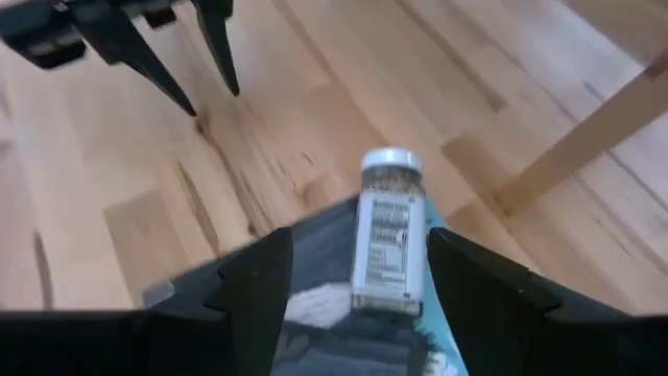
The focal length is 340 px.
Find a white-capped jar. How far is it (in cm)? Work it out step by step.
Position in the image: (390, 247)
Edge pixels: (385, 310), (399, 149)
Span in pixels = sqrt((399 - 385)^2 + (310 - 149)^2) = 162 px
Actual span: about 10.2 cm
Depth = focal length * actual span / span in pixels = 340 * 10.2 / 162 = 21.4 cm
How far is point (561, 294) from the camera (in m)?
0.064
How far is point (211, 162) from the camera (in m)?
0.279
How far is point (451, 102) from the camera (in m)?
0.313
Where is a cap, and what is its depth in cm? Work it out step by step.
Position in the image: (400, 157)
Edge pixels: (364, 157), (422, 161)
Span in pixels = sqrt((422 - 364)^2 + (161 - 157)^2) = 58 px
Actual span: about 4.0 cm
Depth = focal length * actual span / span in pixels = 340 * 4.0 / 58 = 23.4 cm
